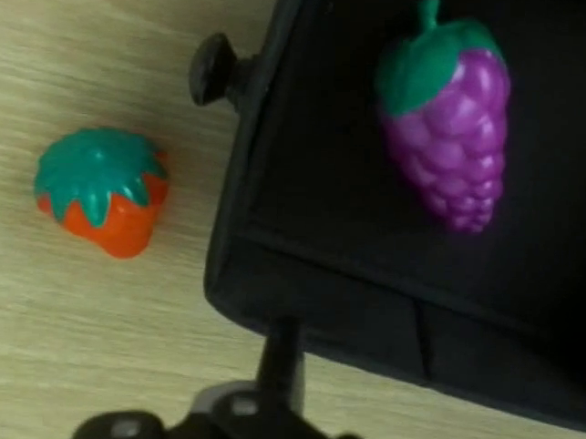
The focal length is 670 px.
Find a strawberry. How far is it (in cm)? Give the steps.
Location: (105, 193)
Endpoints: (38, 160), (162, 209)
Size in the image = √((162 - 38)² + (209 - 160)²) = 133 px
Real size ≈ 4.4 cm
Depth = focal length · real size / size in the image = 670 · 4.4 / 133 = 22.2 cm
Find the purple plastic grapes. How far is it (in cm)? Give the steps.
Location: (454, 143)
Endpoints: (434, 213), (445, 23)
Size in the image = √((445 - 434)² + (213 - 23)²) = 190 px
Real size ≈ 6.1 cm
Depth = focal length · real size / size in the image = 670 · 6.1 / 190 = 21.5 cm
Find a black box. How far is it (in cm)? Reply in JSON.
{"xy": [327, 299], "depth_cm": 23.0}
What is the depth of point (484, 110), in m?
0.20
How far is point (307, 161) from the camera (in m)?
0.25
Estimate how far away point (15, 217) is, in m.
0.27
